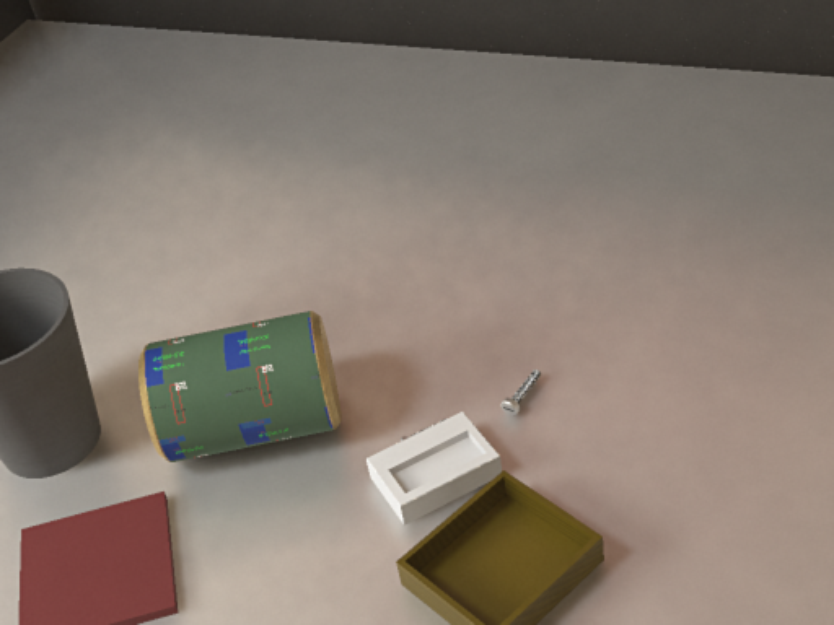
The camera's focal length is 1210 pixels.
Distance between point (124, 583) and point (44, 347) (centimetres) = 14
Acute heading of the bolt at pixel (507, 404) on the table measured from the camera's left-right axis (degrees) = 56
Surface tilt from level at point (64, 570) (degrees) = 0
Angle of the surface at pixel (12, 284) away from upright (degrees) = 8
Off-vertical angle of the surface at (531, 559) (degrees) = 90
